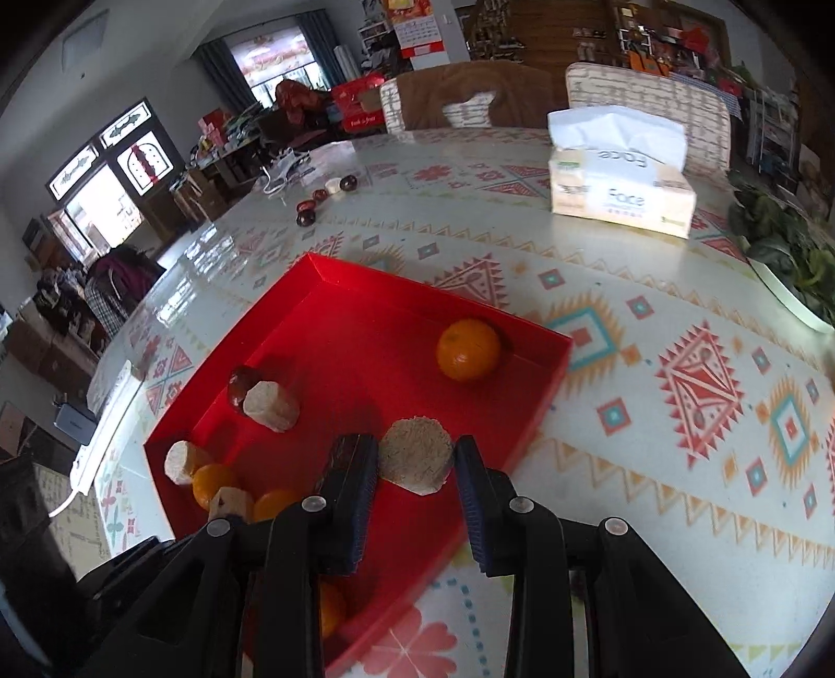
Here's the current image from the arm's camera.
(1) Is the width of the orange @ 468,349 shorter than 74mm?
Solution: Yes
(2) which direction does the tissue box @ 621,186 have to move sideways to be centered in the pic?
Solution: left
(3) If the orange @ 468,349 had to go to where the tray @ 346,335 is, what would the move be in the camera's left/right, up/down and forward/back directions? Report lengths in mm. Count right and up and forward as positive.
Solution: [-80, +13, +74]
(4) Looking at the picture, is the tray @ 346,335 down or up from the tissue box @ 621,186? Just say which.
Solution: down
